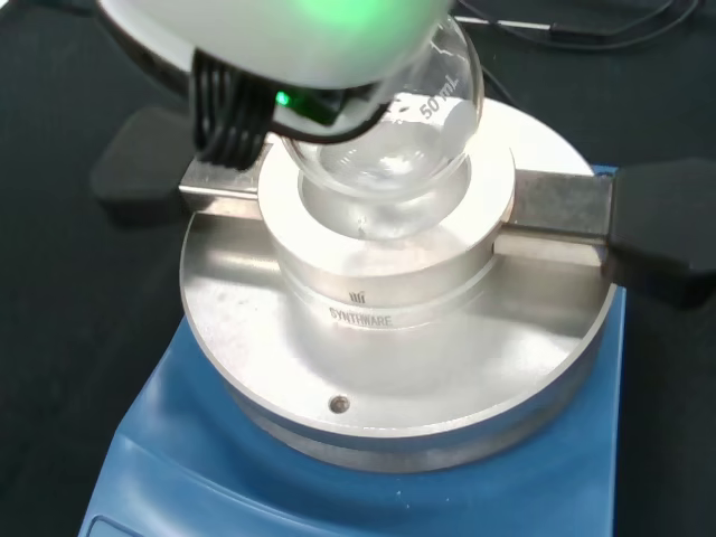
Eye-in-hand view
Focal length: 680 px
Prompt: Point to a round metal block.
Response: column 380, row 280

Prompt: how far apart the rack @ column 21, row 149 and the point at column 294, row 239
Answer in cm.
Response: I can't answer that: there isn't a rack in the photo.

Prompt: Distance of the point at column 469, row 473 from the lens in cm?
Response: The camera is 20.9 cm from the point at column 469, row 473.

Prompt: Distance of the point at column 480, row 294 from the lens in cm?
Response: Roughly 20.7 cm from the viewpoint.

